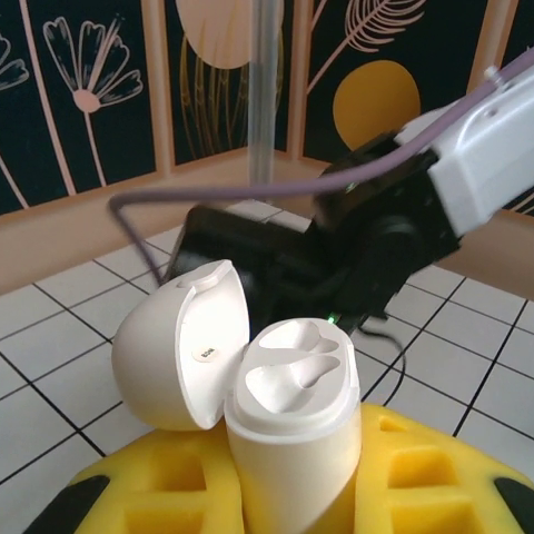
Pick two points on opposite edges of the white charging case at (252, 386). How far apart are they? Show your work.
Physical size ≈ 4.2 cm
Endpoints: (157, 291), (350, 484)
Size in the image = √((350 - 157)² + (484 - 291)²) = 273 px
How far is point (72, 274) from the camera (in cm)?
69.2
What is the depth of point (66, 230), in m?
0.69
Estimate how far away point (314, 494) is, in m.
0.06
